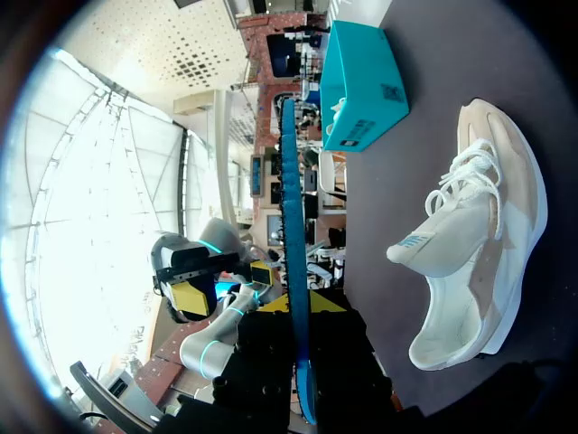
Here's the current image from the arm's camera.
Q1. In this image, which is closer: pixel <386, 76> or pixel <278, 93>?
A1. pixel <386, 76>

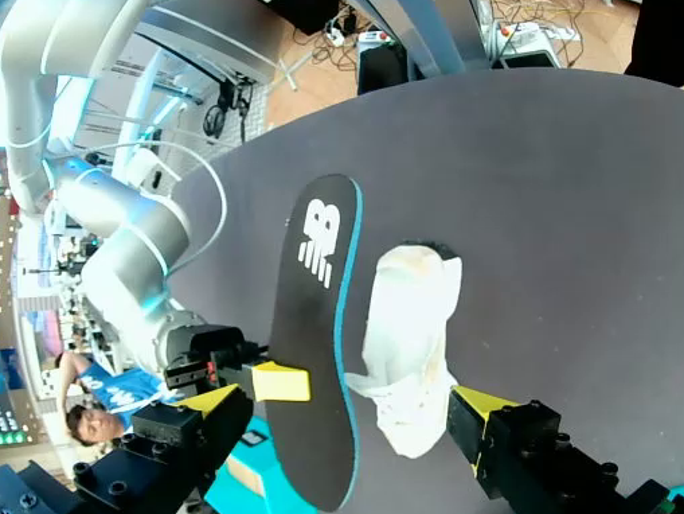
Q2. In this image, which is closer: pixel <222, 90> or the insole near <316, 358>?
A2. insole near <316, 358>

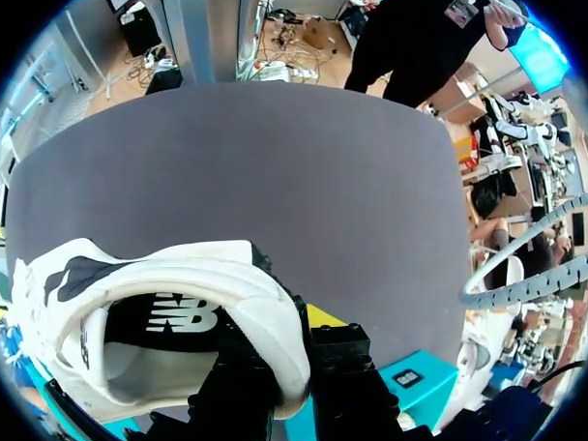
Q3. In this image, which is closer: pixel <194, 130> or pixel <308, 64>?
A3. pixel <194, 130>

